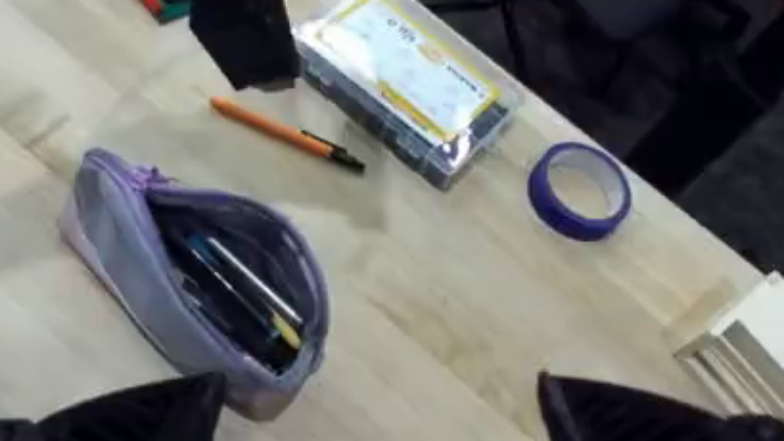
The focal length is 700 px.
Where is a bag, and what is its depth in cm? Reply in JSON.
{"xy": [129, 215], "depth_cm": 44.6}
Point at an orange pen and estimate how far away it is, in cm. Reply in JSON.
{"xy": [299, 139], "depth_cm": 60.9}
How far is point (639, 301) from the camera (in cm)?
64.3
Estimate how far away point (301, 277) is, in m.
0.463
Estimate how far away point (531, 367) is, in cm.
58.4
